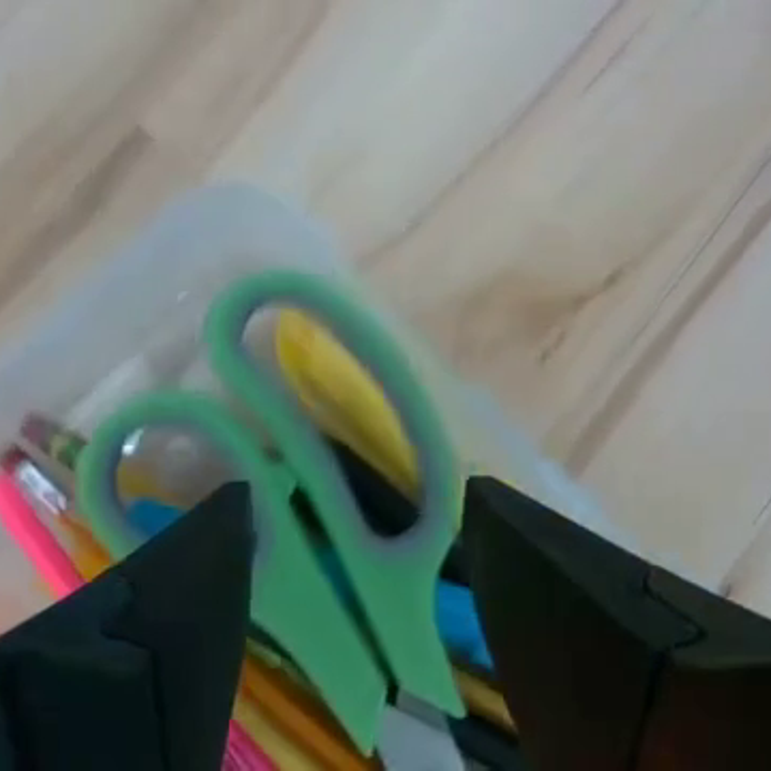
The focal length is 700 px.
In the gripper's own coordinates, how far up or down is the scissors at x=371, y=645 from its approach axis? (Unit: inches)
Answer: down 2.0
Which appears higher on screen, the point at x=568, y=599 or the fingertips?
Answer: the fingertips
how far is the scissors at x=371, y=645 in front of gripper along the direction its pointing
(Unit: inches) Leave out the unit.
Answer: 1.2
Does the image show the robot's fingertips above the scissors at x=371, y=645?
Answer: yes
